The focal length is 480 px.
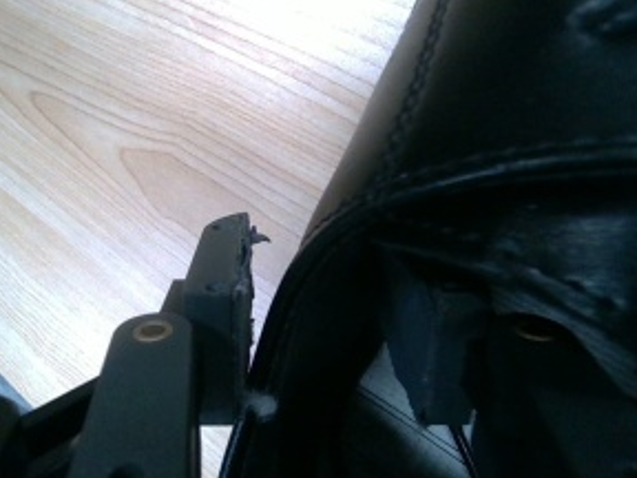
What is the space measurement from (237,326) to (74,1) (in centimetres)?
18.7

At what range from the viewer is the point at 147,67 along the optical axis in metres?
0.181

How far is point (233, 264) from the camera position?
8.2cm

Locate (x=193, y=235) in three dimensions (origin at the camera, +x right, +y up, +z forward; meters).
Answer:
(-0.047, 0.001, 0.178)

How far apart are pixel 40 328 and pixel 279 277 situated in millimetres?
123

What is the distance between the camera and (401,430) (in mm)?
152

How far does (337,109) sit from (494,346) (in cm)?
10.5

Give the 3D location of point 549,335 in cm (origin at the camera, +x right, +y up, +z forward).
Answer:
(3.5, -1.5, 7.6)

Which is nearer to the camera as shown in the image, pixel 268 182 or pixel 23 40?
pixel 268 182

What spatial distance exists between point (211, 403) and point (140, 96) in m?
0.144

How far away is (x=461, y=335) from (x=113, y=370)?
0.051 meters

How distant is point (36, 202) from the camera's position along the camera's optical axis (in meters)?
0.205

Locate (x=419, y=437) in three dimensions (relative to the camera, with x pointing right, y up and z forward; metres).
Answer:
(0.031, -0.061, 0.152)

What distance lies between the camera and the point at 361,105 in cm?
15.4

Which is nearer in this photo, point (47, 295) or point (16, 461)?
point (16, 461)

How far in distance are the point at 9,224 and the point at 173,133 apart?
10.1cm

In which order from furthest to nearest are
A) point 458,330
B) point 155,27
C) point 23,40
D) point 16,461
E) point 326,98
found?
point 23,40
point 155,27
point 326,98
point 458,330
point 16,461

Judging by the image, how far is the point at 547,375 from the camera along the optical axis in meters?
0.067

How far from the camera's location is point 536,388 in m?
0.064

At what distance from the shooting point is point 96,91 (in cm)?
19.0

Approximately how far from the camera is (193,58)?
17.4 centimetres

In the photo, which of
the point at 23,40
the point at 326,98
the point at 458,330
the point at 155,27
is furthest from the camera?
the point at 23,40

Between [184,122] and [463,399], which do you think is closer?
[463,399]
